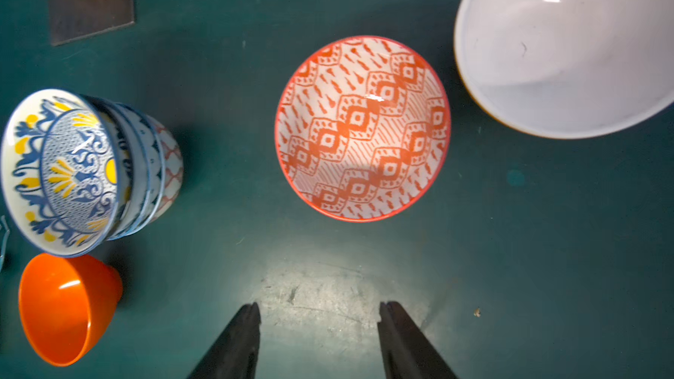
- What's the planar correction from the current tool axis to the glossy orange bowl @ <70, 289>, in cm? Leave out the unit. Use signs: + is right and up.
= (-30.2, -16.0)
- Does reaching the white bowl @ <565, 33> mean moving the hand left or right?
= right
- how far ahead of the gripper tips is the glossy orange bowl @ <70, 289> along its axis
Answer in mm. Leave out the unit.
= 156
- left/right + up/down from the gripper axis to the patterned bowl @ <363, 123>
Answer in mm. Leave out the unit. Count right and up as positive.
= (+36, +33)
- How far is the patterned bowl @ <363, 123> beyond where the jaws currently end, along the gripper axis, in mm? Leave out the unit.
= 150
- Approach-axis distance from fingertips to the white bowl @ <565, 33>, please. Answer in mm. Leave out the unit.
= 147
